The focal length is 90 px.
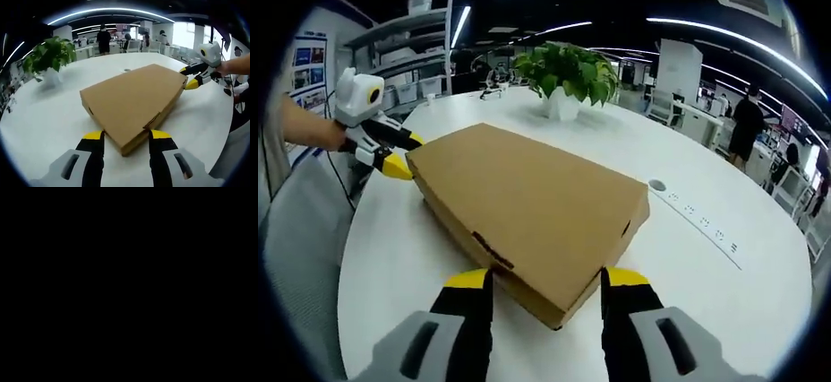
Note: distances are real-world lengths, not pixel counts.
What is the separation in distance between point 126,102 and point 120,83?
0.199 feet

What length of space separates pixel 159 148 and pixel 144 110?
0.065 m

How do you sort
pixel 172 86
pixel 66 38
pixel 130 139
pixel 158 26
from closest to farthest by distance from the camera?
pixel 130 139 → pixel 172 86 → pixel 66 38 → pixel 158 26

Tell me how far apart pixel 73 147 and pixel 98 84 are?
0.172 m

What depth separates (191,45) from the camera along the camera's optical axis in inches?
120.04

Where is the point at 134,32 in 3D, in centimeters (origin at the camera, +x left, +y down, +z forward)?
(-62.7, -403.9, 455.6)

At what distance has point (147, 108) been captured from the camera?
12.7 cm

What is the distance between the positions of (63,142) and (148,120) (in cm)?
22.1

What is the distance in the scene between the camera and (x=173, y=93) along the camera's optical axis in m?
0.161

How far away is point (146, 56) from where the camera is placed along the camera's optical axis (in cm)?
80.9

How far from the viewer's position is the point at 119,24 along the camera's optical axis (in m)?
2.463

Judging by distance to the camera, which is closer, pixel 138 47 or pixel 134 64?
pixel 134 64

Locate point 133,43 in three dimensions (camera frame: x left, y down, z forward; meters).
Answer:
(-0.234, -1.548, 2.296)

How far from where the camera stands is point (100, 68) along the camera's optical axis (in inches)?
22.09

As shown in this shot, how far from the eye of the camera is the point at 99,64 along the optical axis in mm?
629

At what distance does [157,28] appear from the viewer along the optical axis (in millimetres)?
4505

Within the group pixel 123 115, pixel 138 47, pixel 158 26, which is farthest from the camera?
pixel 158 26

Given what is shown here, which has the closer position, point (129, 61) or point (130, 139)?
point (130, 139)

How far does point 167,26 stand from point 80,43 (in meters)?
5.848

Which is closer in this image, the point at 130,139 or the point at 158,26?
the point at 130,139

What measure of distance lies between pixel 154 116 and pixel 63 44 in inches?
22.50

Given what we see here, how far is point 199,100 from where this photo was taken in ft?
0.871

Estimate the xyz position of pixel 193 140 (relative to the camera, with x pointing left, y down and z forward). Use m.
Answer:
(-0.180, 0.125, 0.144)
